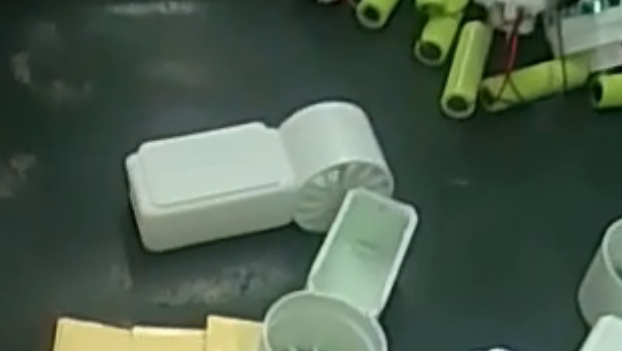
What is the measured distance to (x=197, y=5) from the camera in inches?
21.72

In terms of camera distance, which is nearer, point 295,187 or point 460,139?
point 295,187

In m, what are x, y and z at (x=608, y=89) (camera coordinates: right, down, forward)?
(0.130, -0.038, 0.517)

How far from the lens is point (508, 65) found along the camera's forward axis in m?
0.507

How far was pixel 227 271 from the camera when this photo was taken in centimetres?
44.1

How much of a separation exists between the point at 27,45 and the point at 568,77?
23.1 cm

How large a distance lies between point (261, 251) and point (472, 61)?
0.460 ft

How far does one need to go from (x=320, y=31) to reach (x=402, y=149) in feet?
0.241

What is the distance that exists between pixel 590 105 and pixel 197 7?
18.5 cm

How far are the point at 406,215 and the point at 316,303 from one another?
5.3 cm

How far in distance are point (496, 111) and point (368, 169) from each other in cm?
10.0

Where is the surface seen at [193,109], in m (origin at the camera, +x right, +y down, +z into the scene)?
(-0.047, -0.026, 0.474)

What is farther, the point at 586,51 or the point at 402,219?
the point at 586,51

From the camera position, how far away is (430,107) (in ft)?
1.657

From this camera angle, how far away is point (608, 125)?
0.514 meters

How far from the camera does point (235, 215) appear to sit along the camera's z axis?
0.423 meters

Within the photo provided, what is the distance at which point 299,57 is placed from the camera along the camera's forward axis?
1.723ft

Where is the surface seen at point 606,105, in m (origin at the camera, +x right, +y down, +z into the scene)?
(0.130, -0.031, 0.516)

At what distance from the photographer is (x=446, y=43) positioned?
0.521 metres

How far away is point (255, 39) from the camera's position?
52.6 centimetres
